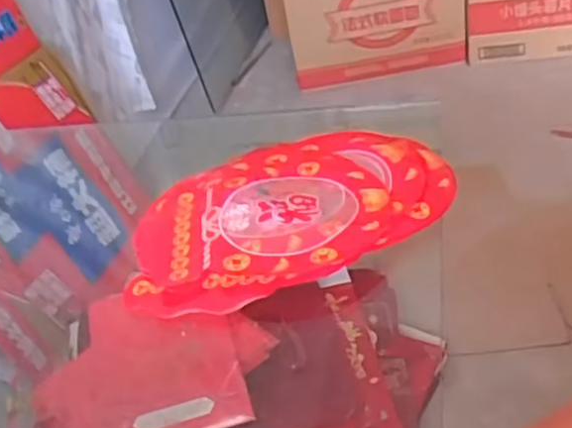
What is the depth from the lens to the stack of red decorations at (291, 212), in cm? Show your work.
Edge pixels: (123, 291), (452, 168)
Physical size across the view ≈ 28.9 cm
Apparent size = √((452 − 123)² + (291 − 168)²) = 351 px
Focal length ≈ 660 px
Depth = focal length × physical size / apparent size = 660 × 28.9 / 351 = 54.3 cm
